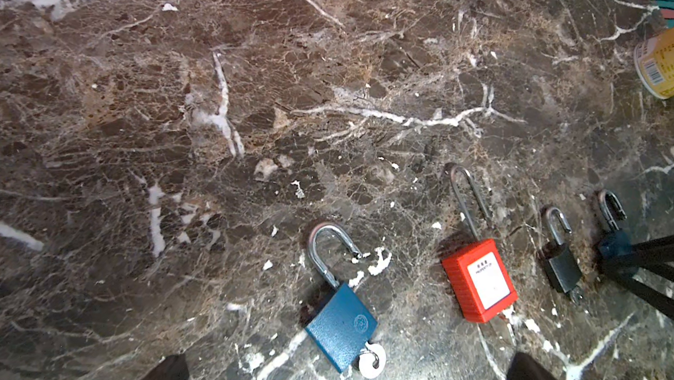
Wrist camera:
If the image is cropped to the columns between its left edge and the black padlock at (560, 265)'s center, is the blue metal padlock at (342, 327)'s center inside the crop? Yes
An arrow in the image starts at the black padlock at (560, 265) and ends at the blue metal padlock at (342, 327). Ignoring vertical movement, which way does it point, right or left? Left
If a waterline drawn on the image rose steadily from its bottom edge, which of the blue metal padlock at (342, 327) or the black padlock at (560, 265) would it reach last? The black padlock
